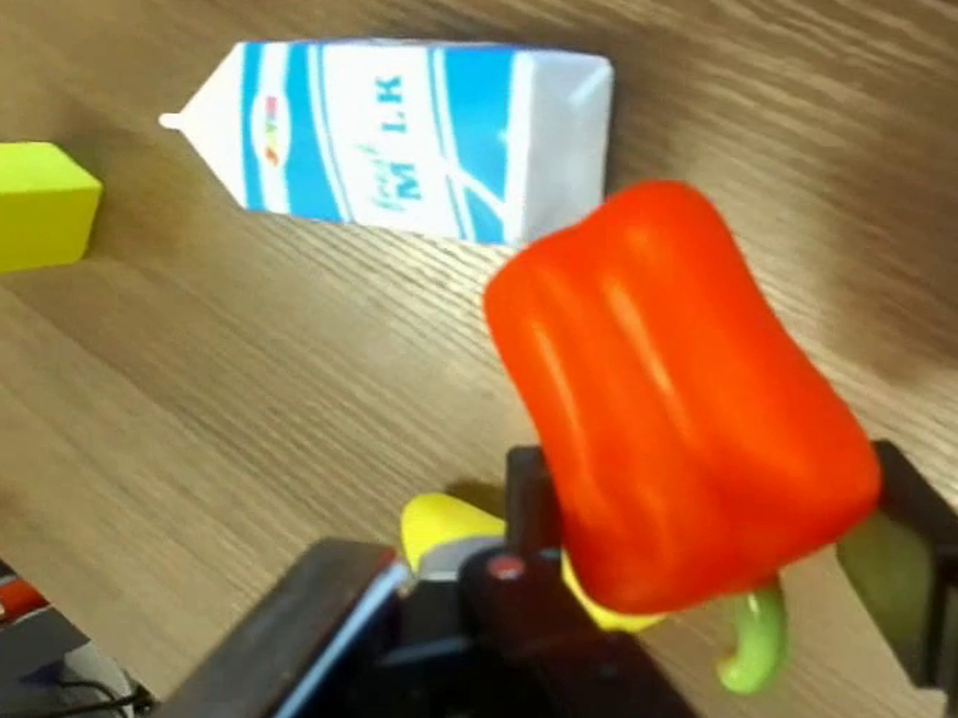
[request] Could you tell me whether the orange bell pepper would fit into a gap 90 millimeters wide? Yes or no?
[reply] yes
[request] I need the length of the orange bell pepper. Answer in a sentence.
[reply] I'd put the orange bell pepper at 57 millimeters.
[request] How far back from the lens is the orange bell pepper? Tell me briefly.
[reply] Close to 145 millimeters.
